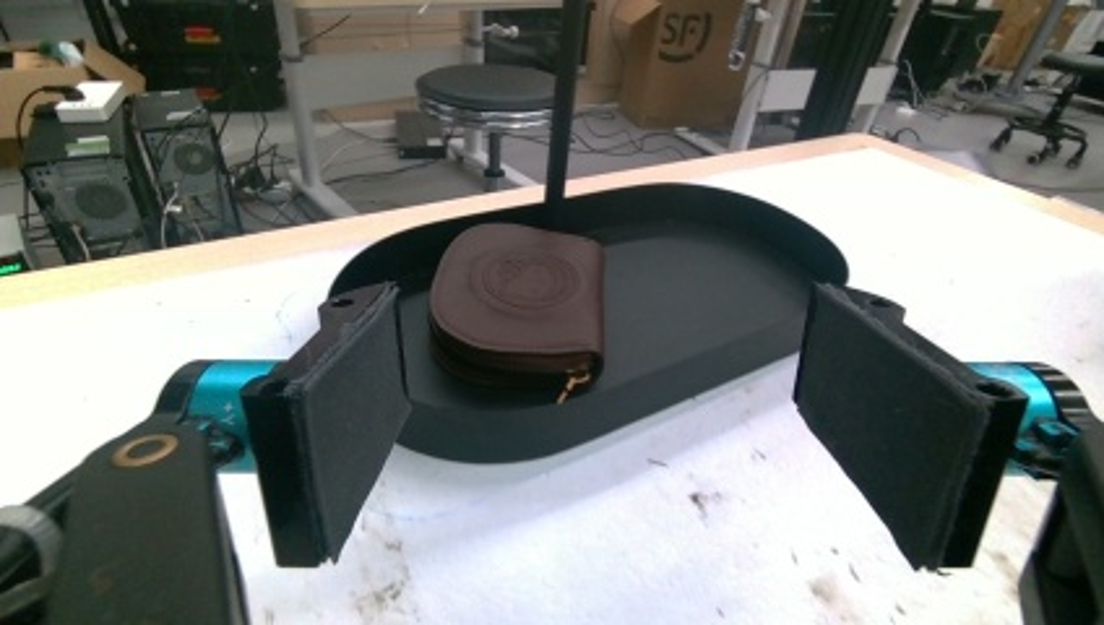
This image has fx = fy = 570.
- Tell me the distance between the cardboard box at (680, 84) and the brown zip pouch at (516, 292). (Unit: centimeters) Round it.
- Looks like 241 cm.
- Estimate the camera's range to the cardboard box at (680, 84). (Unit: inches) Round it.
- It's 95 in away.
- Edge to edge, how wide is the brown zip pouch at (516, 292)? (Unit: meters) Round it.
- Around 0.08 m, I'd say.
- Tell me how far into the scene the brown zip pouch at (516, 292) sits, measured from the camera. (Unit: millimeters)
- Close to 286 mm.
